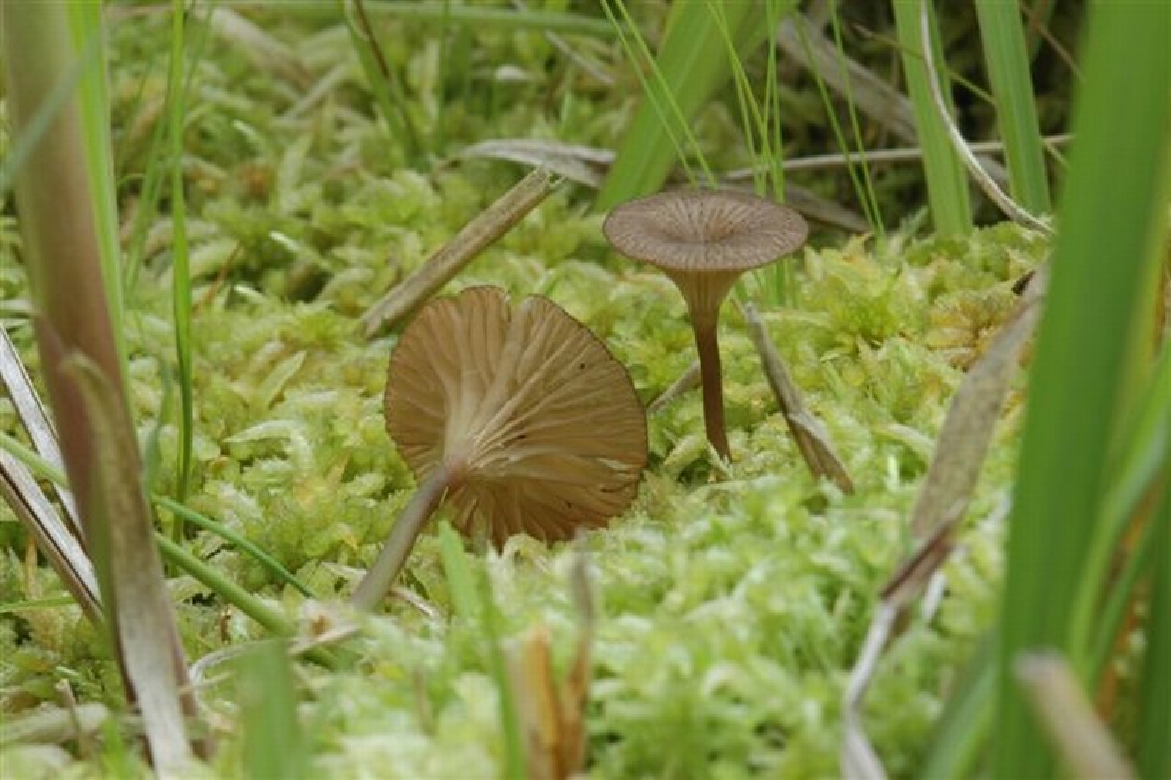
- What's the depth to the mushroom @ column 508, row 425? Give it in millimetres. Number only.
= 283
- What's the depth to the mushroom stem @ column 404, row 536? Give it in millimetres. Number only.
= 276
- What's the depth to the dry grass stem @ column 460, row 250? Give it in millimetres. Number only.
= 331
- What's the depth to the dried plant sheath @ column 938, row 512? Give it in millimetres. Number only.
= 226
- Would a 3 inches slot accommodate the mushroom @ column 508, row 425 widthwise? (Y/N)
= Y
